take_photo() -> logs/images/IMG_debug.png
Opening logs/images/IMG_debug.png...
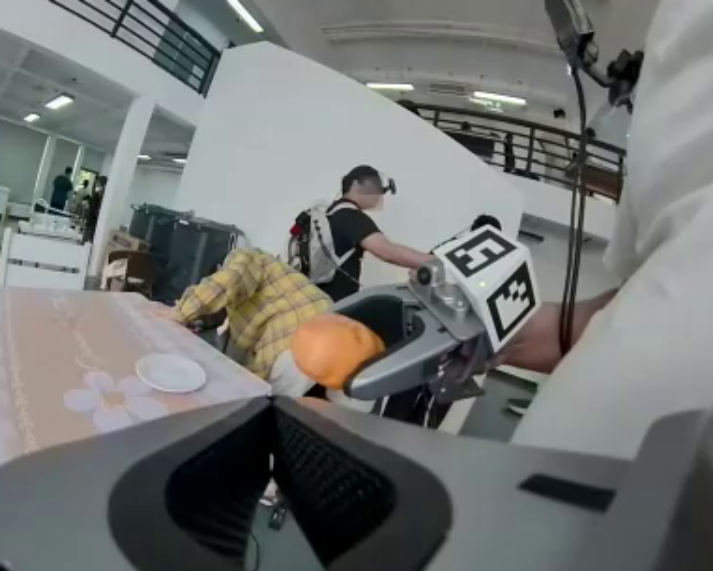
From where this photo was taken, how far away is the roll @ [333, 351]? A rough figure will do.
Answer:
213 mm.
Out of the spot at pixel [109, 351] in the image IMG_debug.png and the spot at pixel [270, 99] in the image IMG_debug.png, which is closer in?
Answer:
The spot at pixel [109, 351] in the image IMG_debug.png.
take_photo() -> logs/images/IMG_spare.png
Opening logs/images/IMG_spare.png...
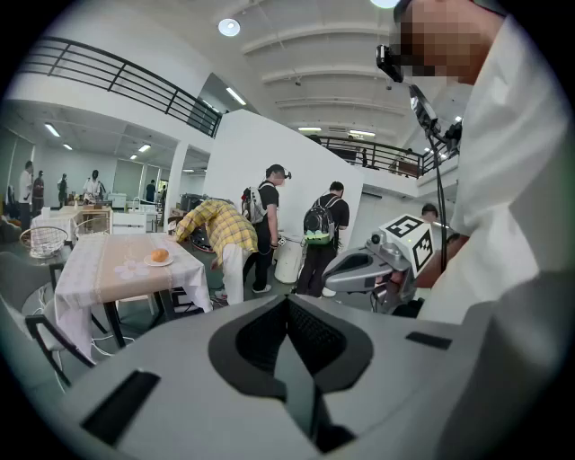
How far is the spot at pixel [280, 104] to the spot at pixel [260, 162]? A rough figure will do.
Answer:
4889 mm.
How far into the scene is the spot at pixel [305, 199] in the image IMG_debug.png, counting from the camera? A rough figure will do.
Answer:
2694 mm.
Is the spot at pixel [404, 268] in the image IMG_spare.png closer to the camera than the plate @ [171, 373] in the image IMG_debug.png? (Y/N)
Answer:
Y.
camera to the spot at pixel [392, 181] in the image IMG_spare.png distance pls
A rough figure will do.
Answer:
3020 mm.
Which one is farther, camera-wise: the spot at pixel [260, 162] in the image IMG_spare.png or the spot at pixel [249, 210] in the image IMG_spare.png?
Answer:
The spot at pixel [260, 162] in the image IMG_spare.png.
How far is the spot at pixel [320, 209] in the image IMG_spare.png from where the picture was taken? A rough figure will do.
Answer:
1453 mm.
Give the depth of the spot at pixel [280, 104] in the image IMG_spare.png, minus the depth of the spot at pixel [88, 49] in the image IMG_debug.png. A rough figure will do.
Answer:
3516 mm.
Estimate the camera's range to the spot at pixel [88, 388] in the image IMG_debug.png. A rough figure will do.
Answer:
339 mm.
